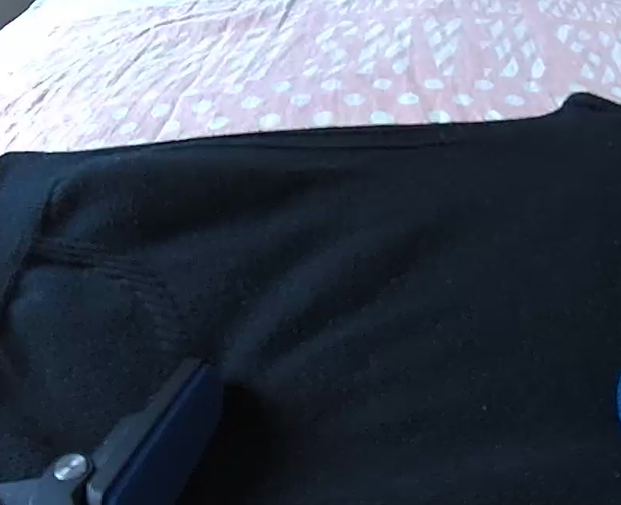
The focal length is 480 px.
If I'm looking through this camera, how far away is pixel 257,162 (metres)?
0.16m.
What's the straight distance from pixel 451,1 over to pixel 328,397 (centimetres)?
28cm.
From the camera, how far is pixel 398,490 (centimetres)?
9cm.
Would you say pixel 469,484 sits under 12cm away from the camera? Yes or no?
Yes.
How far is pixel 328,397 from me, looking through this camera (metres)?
0.11m.
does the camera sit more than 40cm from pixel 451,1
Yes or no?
No.
